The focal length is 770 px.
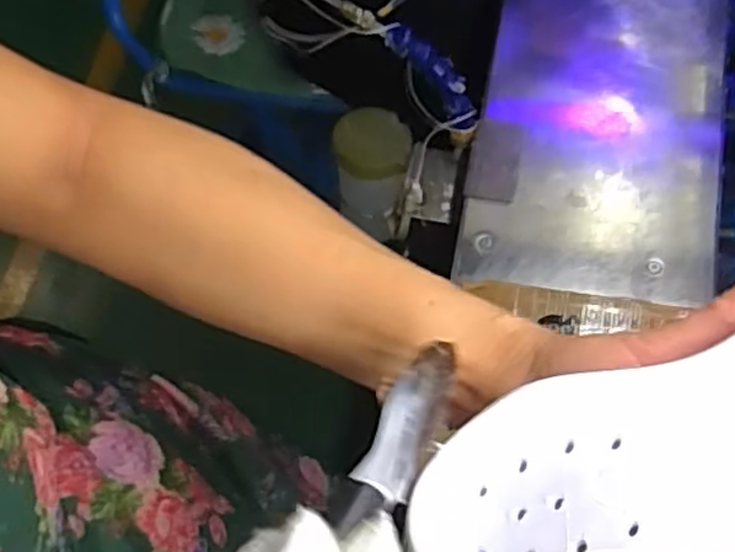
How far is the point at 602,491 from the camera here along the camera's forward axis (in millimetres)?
241

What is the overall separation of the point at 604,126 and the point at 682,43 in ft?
0.411

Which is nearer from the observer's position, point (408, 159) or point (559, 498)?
point (559, 498)

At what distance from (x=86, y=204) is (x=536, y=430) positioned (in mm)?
203

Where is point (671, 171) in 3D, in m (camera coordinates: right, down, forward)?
(0.284, -0.099, 0.691)

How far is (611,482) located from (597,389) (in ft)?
0.103

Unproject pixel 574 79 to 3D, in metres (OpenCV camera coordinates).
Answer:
(0.212, -0.198, 0.777)

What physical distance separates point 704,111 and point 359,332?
546 millimetres

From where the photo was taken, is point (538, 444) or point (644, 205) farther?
point (644, 205)

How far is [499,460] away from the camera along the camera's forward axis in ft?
0.886

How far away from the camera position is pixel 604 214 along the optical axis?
0.687m

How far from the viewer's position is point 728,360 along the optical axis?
224mm

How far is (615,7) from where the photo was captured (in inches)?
31.01

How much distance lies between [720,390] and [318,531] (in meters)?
0.128

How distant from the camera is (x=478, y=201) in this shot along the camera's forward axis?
0.714 meters

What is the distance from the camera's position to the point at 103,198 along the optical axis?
339mm

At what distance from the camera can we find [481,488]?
0.894 ft

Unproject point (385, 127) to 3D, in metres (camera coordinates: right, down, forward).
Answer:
(0.022, -0.138, 0.754)

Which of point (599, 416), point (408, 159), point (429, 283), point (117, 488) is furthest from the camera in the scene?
point (408, 159)

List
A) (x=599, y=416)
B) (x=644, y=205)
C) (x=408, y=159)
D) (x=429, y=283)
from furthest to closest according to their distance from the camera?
1. (x=408, y=159)
2. (x=644, y=205)
3. (x=429, y=283)
4. (x=599, y=416)

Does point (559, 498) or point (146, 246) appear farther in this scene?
point (146, 246)

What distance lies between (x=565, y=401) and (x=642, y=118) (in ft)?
1.827

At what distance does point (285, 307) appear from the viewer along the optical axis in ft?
1.096
